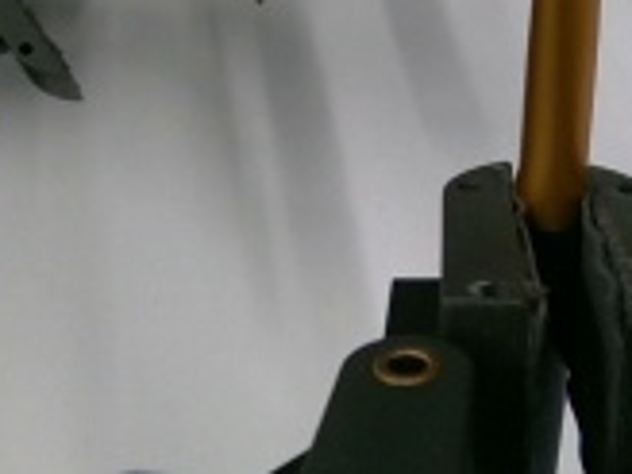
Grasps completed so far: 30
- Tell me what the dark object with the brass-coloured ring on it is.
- It looks like part of the robot's gripper, with a brass-coloured ring around a hole.
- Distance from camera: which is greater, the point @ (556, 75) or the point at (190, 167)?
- the point at (190, 167)
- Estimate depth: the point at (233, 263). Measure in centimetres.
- 30.0 centimetres
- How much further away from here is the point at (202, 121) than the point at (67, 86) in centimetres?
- 11.8 centimetres
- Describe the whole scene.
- A dark gripper at the lower right holds a smooth golden-brown rod between its jaws. Behind it is a plain, pale surface with soft grey shadows, and part of a dark pointed object shows in the top left corner.
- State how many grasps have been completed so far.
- 30 grasps have been completed so far.
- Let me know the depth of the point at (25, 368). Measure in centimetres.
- 30.6 centimetres
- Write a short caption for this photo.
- Gripper holding a golden-brown rod
